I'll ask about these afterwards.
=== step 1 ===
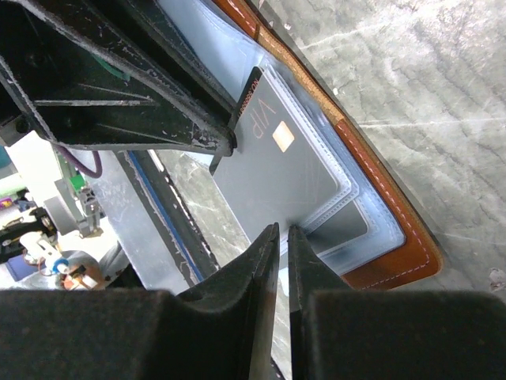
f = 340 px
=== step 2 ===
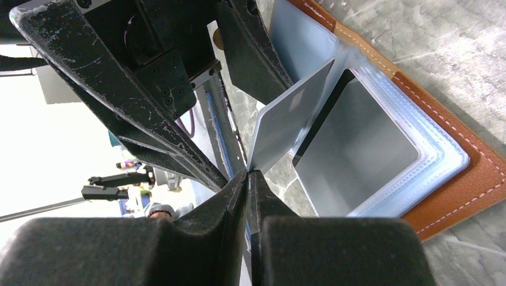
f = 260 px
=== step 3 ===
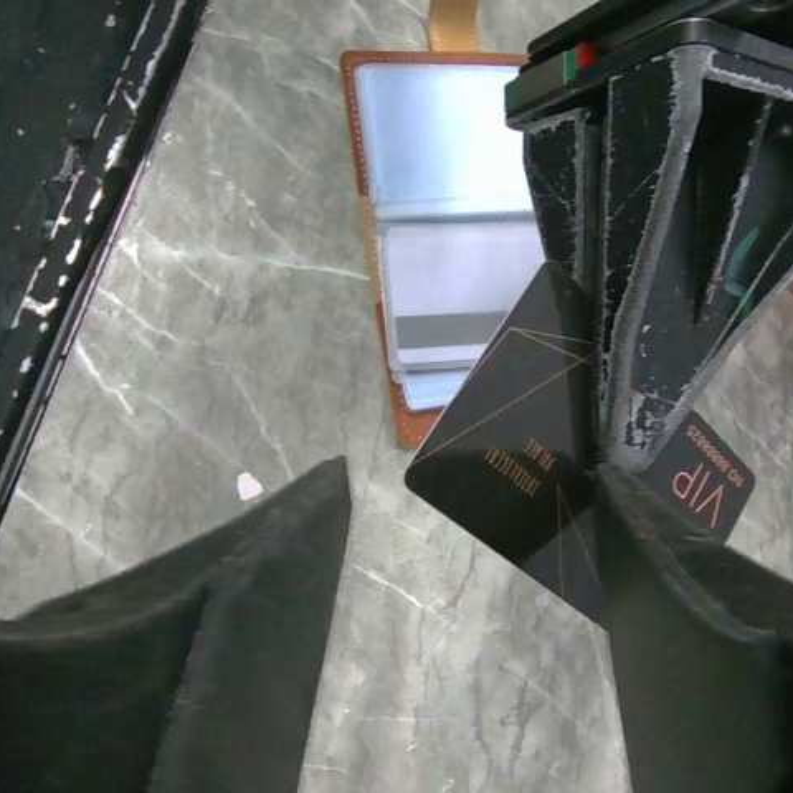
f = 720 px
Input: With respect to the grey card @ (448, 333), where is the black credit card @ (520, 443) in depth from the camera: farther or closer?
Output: closer
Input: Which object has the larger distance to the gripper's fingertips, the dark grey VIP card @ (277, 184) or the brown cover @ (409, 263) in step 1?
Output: brown cover
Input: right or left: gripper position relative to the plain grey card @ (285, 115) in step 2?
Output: left
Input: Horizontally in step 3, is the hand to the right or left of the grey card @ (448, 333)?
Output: right
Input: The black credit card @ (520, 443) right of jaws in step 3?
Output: Yes.
